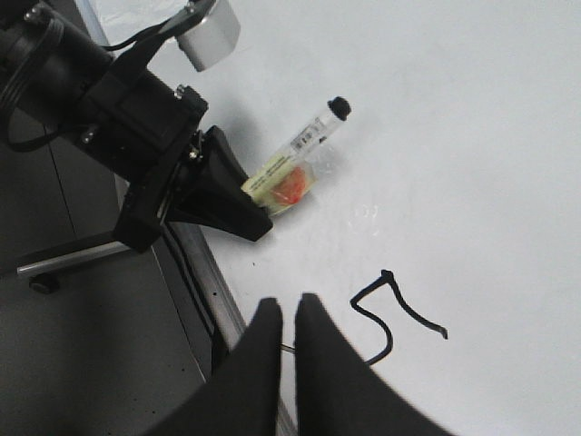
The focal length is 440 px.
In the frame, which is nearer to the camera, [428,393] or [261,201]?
[428,393]

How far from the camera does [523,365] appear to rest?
0.23 m

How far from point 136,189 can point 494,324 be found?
0.23 m

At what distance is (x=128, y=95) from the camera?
26.0 cm

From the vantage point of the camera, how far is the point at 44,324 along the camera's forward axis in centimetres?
126.8

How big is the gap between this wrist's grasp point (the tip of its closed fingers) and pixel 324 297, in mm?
190

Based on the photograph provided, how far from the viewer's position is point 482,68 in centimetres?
29.0

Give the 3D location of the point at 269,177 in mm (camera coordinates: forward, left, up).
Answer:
(301, 17, 21)

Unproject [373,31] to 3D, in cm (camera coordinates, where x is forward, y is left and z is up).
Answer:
(34.6, -6.1, 13.7)

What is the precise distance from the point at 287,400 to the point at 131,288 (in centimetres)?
116.0

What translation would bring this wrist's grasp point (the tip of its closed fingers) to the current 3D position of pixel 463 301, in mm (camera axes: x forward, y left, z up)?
(140, -97, -22)

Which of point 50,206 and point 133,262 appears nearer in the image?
point 50,206

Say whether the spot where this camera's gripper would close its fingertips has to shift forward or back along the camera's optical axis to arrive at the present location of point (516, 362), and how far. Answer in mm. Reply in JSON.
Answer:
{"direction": "forward", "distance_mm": 118}

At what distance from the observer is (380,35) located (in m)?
0.34

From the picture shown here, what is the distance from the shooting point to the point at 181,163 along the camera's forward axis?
0.28m

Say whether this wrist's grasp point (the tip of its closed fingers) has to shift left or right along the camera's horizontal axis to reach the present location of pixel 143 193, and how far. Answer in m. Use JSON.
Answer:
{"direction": "left", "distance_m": 0.089}

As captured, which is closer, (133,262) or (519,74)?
(519,74)

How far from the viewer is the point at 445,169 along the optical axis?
28.5cm

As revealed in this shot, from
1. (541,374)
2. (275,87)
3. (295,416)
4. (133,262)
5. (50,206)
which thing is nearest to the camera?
(541,374)

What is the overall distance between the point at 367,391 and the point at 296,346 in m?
0.04

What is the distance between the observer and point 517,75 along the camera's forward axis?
276 millimetres

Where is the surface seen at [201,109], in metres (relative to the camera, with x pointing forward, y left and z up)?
(0.284, 0.059, 0.063)

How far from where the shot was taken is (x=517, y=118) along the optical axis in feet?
0.89

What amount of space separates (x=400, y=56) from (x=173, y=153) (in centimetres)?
17.8

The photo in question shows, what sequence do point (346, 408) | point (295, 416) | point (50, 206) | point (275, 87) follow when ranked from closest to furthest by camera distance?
point (346, 408)
point (295, 416)
point (275, 87)
point (50, 206)

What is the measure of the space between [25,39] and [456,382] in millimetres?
296

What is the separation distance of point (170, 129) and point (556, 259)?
23.0 cm
